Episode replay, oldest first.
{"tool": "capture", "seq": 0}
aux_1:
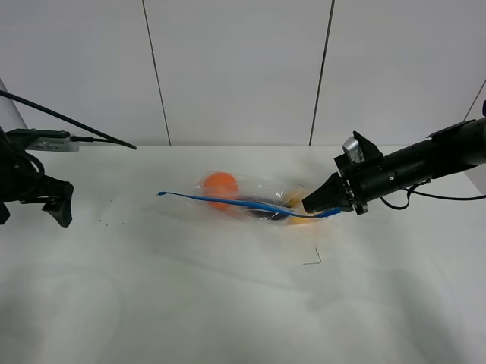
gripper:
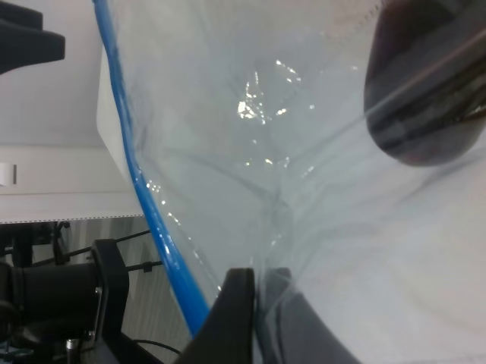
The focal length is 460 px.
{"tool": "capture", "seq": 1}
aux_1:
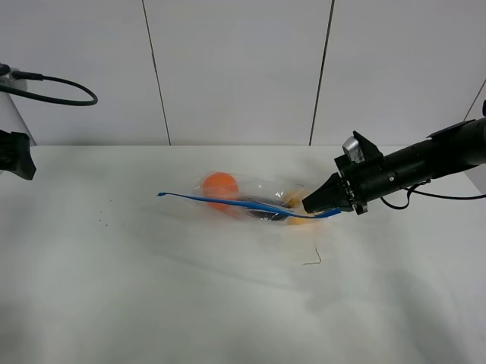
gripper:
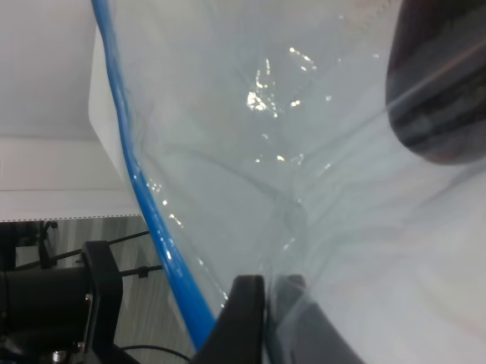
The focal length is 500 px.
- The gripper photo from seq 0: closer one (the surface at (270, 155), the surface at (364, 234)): The surface at (364, 234).
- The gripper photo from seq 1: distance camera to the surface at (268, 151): 386 mm.
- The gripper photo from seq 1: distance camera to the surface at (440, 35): 251 mm.
